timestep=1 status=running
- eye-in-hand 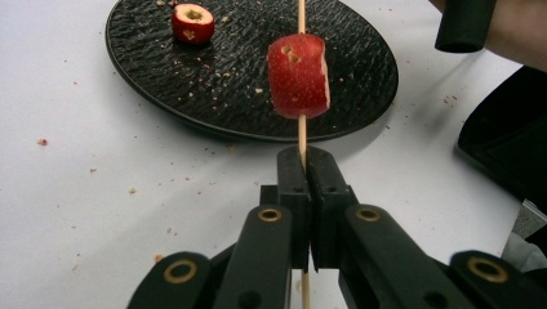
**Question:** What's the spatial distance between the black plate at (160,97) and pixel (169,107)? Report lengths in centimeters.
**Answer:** ~1.0 centimeters

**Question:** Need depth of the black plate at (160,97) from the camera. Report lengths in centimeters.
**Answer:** ~15.0 centimeters

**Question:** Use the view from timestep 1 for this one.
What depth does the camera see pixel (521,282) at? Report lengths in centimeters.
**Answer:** ~5.2 centimeters

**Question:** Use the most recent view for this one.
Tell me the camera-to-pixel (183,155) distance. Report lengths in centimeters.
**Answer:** ~15.7 centimeters

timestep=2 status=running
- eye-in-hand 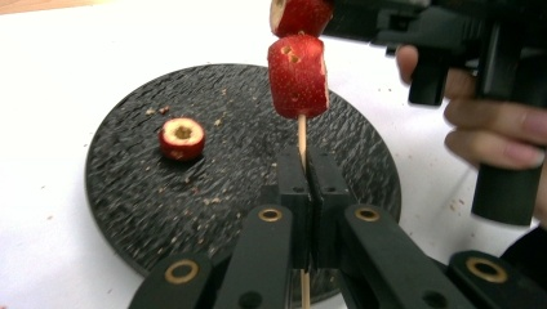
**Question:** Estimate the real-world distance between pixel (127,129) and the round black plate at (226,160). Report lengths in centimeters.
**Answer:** ~7.0 centimeters

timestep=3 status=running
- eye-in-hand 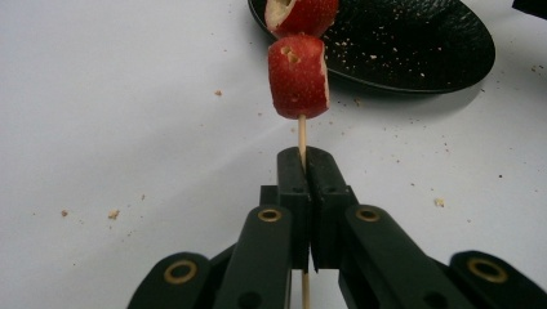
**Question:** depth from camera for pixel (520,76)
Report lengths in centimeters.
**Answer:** ~24.6 centimeters

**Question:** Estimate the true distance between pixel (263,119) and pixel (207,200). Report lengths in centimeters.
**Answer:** ~6.5 centimeters

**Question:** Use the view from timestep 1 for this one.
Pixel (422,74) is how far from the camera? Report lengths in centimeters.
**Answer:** ~25.8 centimeters

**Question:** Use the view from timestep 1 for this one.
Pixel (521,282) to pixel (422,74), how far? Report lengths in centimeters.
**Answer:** ~24.6 centimeters

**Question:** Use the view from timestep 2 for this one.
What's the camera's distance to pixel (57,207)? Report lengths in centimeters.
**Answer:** ~16.5 centimeters

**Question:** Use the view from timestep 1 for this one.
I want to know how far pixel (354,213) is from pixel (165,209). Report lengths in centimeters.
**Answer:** ~10.0 centimeters

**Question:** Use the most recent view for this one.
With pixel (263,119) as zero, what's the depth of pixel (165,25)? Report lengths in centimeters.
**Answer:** ~4.6 centimeters

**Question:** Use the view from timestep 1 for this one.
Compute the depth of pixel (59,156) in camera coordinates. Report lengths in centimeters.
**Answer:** ~14.3 centimeters

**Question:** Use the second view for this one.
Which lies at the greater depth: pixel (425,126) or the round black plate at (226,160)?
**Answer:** Pixel (425,126)

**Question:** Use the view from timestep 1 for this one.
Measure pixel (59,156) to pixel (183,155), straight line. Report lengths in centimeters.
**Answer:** ~6.1 centimeters

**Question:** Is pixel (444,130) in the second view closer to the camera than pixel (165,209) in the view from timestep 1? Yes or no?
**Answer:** No

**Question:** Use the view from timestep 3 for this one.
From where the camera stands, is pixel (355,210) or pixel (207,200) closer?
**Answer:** Pixel (355,210)

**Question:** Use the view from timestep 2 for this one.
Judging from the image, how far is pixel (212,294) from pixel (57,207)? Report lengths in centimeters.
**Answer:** ~15.8 centimeters

